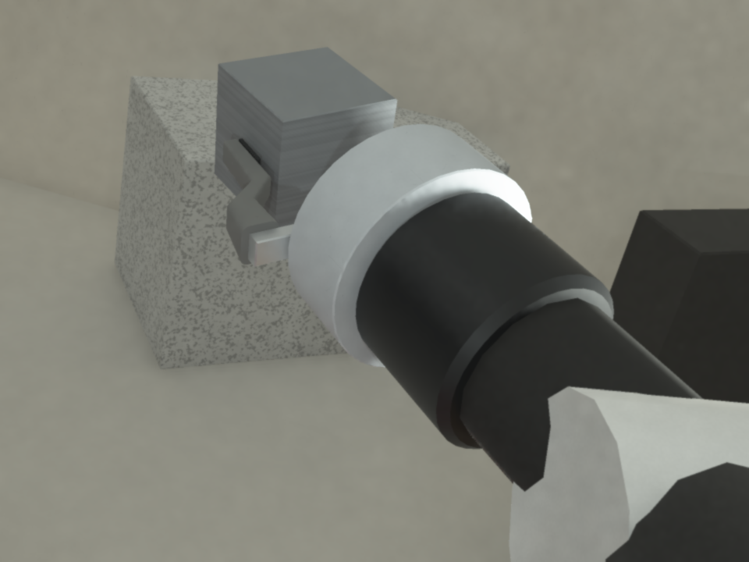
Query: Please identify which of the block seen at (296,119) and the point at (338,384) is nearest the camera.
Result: block seen at (296,119)
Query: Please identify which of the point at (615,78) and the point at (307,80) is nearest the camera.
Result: point at (307,80)
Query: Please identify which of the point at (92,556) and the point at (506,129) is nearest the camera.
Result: point at (92,556)
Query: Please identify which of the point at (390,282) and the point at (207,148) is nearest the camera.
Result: point at (390,282)
